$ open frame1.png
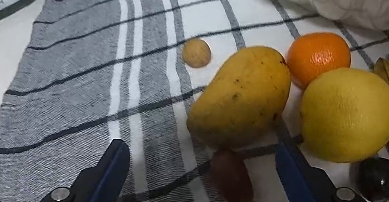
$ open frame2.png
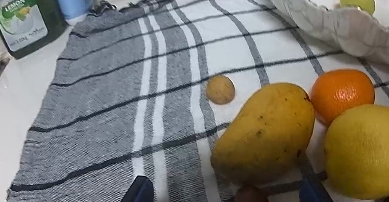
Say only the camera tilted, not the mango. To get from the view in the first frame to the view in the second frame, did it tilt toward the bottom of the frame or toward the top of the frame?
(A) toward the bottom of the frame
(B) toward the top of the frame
B
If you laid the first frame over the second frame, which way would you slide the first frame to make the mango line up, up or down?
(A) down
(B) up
A
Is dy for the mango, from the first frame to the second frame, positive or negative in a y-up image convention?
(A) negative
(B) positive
A
